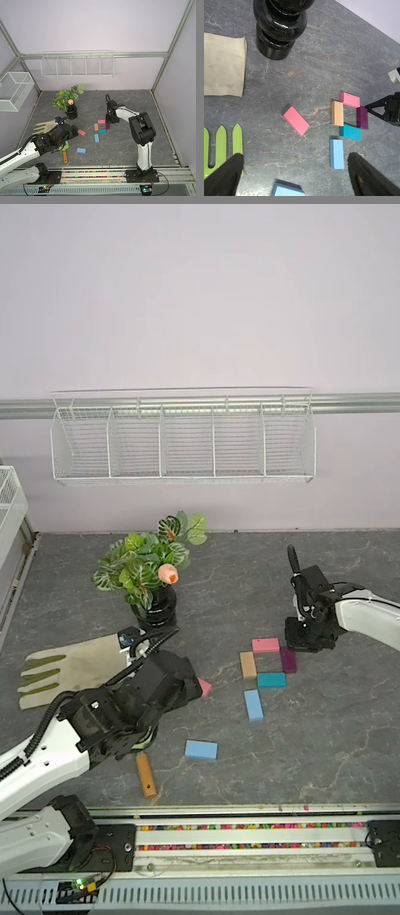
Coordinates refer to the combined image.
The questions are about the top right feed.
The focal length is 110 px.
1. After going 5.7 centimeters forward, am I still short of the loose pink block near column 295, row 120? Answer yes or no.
yes
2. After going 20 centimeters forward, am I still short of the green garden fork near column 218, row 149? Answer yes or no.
no
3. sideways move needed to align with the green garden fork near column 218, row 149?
I'd say 13.2 centimeters to the left.
